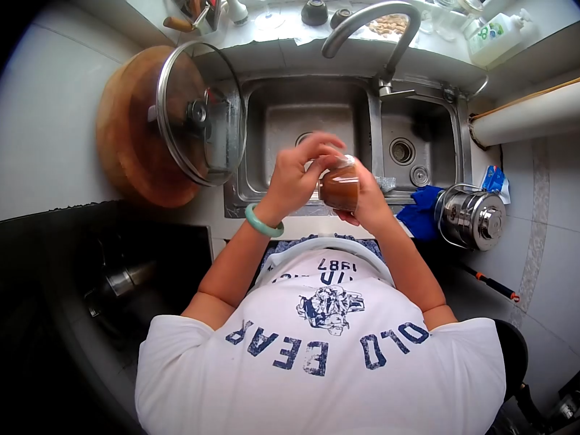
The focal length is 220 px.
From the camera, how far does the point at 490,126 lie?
432 millimetres

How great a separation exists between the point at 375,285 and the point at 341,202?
0.12 meters

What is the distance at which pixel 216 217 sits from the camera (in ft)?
2.19

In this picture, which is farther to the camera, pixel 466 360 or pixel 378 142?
pixel 378 142

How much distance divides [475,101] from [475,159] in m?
0.24

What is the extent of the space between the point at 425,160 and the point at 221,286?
82.2cm

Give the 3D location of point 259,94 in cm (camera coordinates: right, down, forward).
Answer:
(-11.2, -41.2, 66.0)

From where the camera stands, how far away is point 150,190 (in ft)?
1.15

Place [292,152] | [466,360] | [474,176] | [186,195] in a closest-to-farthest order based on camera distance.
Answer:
[466,360], [292,152], [186,195], [474,176]

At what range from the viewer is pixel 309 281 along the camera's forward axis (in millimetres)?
307

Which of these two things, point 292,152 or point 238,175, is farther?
point 238,175

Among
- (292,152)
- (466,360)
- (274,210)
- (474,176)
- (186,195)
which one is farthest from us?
(474,176)

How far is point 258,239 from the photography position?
0.33m

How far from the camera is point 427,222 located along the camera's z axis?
0.58 metres

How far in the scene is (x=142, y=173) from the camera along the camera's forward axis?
1.069 feet

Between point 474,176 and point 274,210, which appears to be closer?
point 274,210

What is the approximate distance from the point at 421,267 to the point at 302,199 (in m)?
0.22

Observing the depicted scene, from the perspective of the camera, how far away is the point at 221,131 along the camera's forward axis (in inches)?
23.05

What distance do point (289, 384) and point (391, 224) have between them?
244 mm

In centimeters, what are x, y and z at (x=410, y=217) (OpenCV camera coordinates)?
(35.2, 0.0, 58.6)

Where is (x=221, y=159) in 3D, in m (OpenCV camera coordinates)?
(-0.196, -0.164, 0.595)

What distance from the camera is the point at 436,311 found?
292 millimetres

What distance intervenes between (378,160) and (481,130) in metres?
0.39
